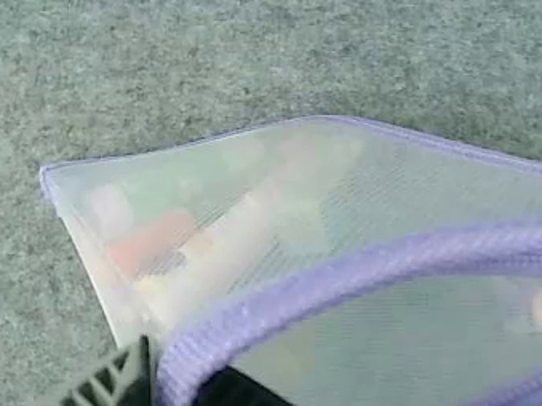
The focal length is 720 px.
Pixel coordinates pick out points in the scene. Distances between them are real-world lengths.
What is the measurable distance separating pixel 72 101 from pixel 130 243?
3.39 inches

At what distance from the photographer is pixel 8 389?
27.7 centimetres

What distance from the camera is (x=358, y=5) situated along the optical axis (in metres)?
0.346

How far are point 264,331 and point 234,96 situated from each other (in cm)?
22.6

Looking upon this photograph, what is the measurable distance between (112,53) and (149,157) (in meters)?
0.055

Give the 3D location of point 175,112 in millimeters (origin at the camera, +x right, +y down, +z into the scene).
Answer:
(-43, -40, 322)

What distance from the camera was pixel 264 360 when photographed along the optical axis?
27.3 cm

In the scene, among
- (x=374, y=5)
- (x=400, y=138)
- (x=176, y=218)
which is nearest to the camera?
(x=176, y=218)

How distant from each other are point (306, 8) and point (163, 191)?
4.51 inches

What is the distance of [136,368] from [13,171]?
22.1cm

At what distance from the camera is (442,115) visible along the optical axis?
0.329 meters

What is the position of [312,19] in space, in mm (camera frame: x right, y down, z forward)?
(19, -84, 342)

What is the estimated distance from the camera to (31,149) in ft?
1.024

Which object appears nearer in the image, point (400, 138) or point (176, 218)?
point (176, 218)

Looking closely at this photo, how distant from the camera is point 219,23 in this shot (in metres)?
0.339

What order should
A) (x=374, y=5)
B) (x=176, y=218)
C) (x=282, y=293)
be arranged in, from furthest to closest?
(x=374, y=5), (x=176, y=218), (x=282, y=293)

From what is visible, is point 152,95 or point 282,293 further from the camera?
point 152,95

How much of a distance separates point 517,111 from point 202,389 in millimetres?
258

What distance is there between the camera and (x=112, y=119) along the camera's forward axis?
1.049 feet

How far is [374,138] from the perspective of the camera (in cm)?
31.8

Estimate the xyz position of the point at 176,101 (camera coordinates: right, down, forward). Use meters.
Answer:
(-0.042, -0.046, 0.324)

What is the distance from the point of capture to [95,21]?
33.5cm
